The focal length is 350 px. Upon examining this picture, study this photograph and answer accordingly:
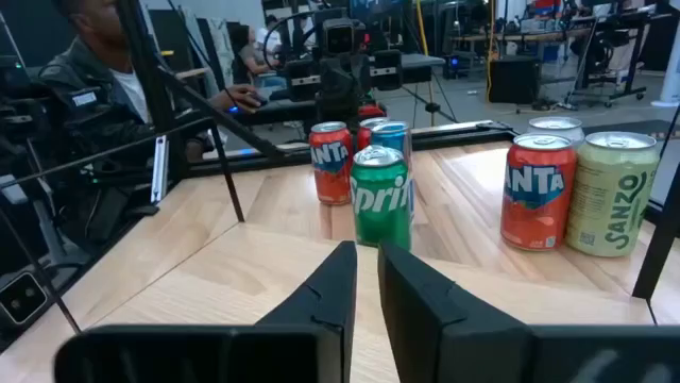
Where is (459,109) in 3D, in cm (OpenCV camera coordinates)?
(136.0, -95.5, 384.7)

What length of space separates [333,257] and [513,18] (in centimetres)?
513.0

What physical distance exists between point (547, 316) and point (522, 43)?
476.1 cm

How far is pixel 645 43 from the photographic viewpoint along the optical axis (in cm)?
384.7

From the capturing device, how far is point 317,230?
1.606ft

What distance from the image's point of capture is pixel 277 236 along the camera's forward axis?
1.291 ft

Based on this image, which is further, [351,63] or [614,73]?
[614,73]

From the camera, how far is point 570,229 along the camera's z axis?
14.61 inches

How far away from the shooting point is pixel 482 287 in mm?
275

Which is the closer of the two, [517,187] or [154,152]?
[517,187]

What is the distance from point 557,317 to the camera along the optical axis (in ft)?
0.787

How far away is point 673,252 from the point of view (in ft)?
1.171

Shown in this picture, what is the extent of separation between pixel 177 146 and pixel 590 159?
71.8cm

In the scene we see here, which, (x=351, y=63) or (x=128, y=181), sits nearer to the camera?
(x=351, y=63)

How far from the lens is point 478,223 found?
454mm

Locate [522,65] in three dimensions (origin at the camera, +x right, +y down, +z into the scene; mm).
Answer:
(2030, -1420, 3770)

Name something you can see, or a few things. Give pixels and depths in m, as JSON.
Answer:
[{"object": "person", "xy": [101, 64], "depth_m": 0.785}, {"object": "green Sprite can", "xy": [381, 197], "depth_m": 0.344}]

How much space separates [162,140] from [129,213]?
175mm
